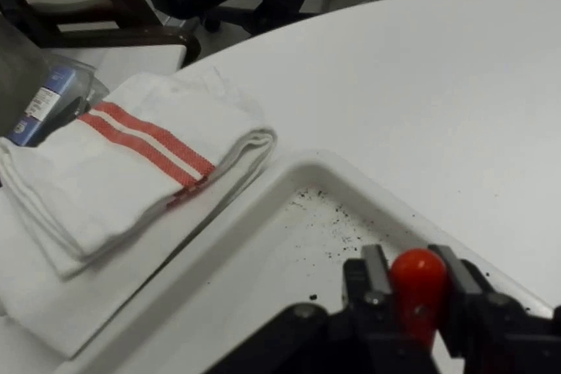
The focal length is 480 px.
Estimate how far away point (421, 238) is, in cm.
27.9
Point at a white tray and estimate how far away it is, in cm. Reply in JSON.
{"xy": [262, 259], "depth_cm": 31.2}
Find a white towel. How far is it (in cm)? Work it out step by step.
Location: (158, 139)
Endpoints: (20, 217), (226, 82)
Span in the image = √((226 - 20)² + (217 - 82)²) = 246 px
True span ≈ 17.0 cm
Depth = focal length × true span / span in the image = 480 × 17.0 / 246 = 33.2 cm
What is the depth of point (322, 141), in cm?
35.4
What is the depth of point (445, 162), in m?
0.326
